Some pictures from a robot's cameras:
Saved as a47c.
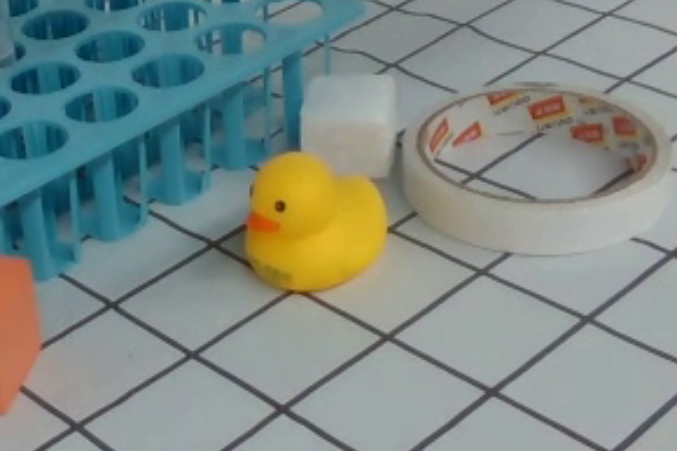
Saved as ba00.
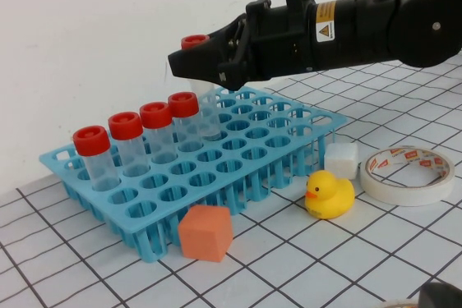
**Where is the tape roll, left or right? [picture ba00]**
right

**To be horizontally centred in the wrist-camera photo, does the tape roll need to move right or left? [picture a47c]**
left

